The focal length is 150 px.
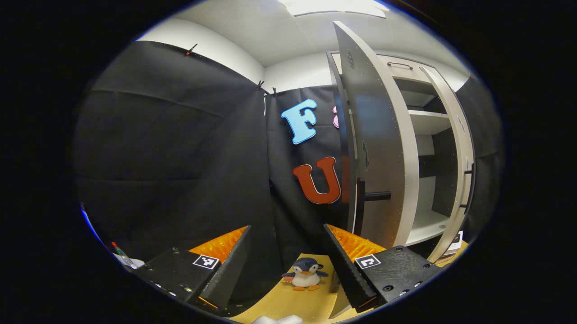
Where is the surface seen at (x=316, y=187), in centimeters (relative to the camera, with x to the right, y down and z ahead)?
(18.9, 17.8, 92.9)

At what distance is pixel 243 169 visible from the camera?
0.800 m

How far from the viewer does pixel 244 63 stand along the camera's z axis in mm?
1235

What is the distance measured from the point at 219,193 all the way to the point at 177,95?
573 mm

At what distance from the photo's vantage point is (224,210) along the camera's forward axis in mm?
655

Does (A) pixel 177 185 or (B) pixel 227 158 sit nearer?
(A) pixel 177 185

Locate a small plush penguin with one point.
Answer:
(304, 275)

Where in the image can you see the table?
[310,301]

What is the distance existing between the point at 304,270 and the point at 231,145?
777 mm

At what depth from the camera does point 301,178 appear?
0.991m

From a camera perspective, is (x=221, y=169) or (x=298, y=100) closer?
(x=221, y=169)

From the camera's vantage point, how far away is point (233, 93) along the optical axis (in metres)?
0.716

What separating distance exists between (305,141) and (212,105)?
65.0 cm

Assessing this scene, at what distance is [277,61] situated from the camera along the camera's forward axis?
151.5 cm

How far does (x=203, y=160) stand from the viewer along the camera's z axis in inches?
22.78

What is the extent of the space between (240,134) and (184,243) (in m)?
0.729

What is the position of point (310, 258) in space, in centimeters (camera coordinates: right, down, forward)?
(9.7, 46.7, 50.1)

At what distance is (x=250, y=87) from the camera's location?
84.1 centimetres

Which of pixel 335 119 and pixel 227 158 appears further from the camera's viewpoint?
pixel 335 119
